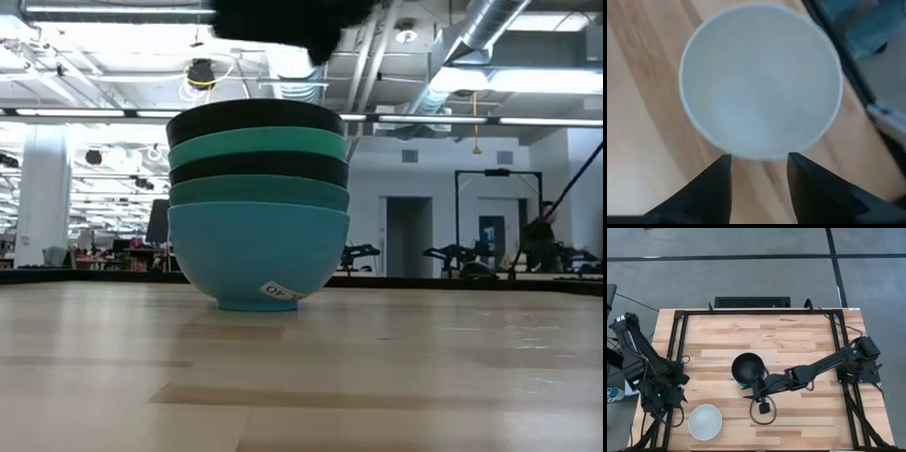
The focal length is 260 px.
Prompt: Estimate depth: the white bowl near 761,78. [millimeters] Number only.
Response: 312

Prompt: what depth is the point at 848,129 at
[millimeters] Number only.
Response: 316

Prompt: Tell me the distance from the viewpoint to the point at 662,160. [millimeters] Number only.
Response: 273

Prompt: How far is the point at 756,68 from where the picture was taken? [millimeters] Number only.
Response: 313

Prompt: Depth of the point at 768,190 from the viewer? [millimeters] Number only.
Response: 285

Prompt: Give me the range from the camera to the point at 776,43. [millimeters] Number only.
Response: 289

